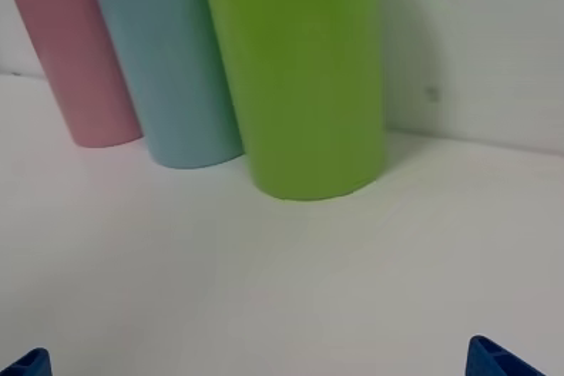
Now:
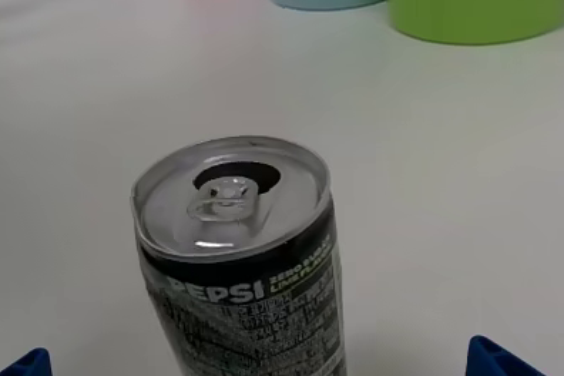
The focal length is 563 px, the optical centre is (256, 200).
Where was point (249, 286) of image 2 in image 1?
out of view
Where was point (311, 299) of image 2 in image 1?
out of view
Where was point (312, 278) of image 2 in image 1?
out of view
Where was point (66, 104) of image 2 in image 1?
out of view
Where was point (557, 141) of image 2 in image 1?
[376, 300]
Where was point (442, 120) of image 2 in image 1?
[293, 287]
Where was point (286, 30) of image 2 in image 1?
[165, 194]
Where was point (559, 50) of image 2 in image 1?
[380, 200]
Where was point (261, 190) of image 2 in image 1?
out of view
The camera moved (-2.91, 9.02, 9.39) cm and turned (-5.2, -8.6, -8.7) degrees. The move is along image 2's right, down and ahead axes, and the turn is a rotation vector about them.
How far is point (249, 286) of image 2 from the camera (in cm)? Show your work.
In image 1: out of view, so can't triangulate
Depth by eye: about 12.8 cm
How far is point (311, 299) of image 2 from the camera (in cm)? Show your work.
In image 1: out of view, so can't triangulate
Depth by eye: about 14.0 cm
